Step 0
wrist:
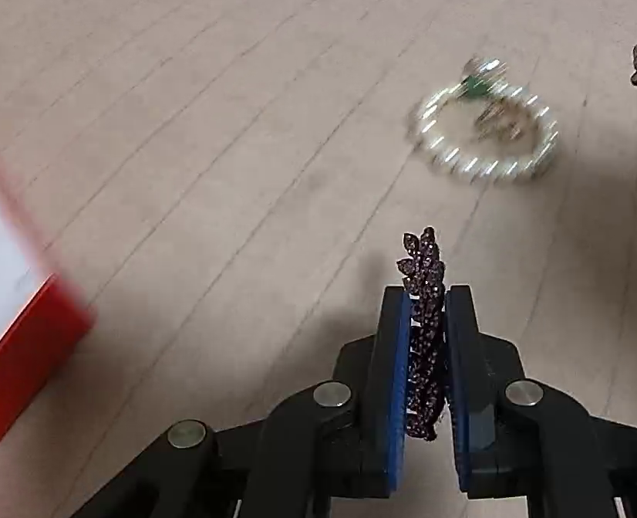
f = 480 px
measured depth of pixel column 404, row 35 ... 0.242 m
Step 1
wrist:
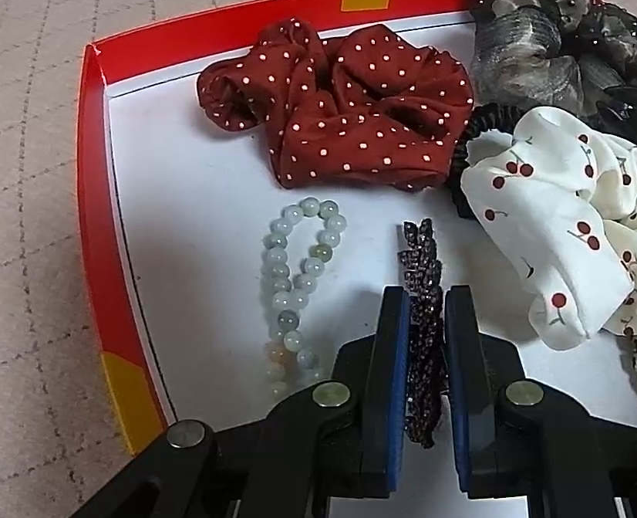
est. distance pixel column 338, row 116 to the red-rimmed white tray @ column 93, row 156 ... 0.083 m
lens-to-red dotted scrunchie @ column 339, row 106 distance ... 0.149 m
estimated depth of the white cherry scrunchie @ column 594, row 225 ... 0.100 m
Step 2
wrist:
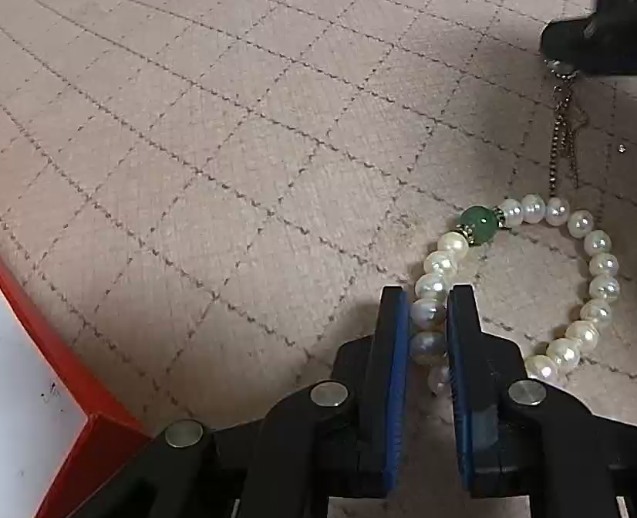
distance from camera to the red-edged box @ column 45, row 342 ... 0.104 m
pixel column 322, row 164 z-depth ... 0.164 m
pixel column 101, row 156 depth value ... 0.177 m
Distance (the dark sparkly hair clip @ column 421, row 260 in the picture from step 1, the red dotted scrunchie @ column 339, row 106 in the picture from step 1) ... 0.057 m
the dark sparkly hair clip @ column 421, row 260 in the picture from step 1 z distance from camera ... 0.137 m
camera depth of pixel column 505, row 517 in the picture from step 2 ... 0.100 m
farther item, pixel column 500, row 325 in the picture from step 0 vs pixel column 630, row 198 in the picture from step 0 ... Pixel column 630, row 198 in the picture from step 0
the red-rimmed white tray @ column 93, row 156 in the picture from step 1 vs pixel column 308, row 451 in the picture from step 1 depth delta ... 0.069 m
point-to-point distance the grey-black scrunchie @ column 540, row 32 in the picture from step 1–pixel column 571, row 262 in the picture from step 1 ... 0.116 m
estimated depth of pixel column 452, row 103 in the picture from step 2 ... 0.175 m
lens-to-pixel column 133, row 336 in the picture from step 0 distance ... 0.155 m
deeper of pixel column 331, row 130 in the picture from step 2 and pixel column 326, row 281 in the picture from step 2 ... Pixel column 331, row 130 in the picture from step 2
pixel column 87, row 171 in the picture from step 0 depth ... 0.192 m
